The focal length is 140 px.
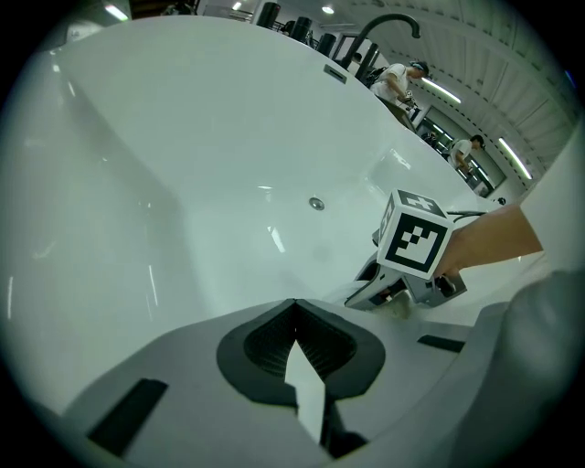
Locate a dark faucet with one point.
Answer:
(389,17)

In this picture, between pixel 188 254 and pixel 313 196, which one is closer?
pixel 188 254

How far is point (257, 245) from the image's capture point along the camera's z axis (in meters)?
0.329

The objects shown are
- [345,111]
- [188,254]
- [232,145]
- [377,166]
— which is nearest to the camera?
[188,254]

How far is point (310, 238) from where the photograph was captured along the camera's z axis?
40.6 cm

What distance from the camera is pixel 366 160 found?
0.710 m

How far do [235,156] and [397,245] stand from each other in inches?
16.51

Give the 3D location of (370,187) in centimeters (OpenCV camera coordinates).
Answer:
(49.2, -29.8, 79.9)

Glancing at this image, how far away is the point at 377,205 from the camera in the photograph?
0.715 metres

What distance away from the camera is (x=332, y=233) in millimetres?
454

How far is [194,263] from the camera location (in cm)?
24.5

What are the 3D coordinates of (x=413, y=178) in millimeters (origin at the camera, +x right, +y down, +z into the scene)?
(735, -342, 661)

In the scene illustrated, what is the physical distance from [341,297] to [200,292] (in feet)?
0.836

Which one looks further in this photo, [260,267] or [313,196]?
[313,196]

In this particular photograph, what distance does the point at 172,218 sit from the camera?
265 mm

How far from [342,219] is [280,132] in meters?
0.373

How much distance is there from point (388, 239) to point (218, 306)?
285 millimetres

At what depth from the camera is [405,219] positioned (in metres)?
0.107
